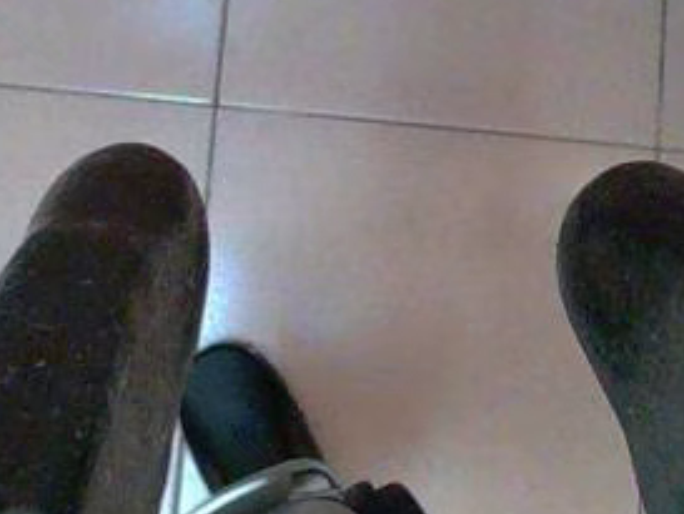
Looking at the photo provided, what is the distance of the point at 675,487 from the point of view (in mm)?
87

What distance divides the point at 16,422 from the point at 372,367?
24.20 inches

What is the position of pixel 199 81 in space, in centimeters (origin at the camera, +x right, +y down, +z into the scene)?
(-9.4, -11.6, 65.5)

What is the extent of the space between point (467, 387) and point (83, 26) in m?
0.34

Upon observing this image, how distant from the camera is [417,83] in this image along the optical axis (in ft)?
2.19

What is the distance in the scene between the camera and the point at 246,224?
26.08 inches

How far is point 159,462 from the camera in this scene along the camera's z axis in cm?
8.4

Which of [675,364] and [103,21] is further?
[103,21]

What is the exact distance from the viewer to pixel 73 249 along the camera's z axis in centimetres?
7.5

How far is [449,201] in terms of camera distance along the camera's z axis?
0.67 m

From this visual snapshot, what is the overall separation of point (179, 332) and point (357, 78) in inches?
23.14

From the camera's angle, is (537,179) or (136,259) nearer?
(136,259)

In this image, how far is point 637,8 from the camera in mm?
676

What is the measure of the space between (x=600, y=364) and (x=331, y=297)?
0.57 m

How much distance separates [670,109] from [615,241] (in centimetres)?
62.9

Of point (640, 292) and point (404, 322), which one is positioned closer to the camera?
point (640, 292)

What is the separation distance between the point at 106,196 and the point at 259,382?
22.32 inches

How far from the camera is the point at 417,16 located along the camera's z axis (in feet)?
2.18

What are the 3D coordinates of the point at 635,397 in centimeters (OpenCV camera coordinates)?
(2.6, 1.2, 9.4)

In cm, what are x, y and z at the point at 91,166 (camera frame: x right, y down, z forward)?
(-2.3, -0.9, 9.4)

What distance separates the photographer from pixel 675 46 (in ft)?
2.23
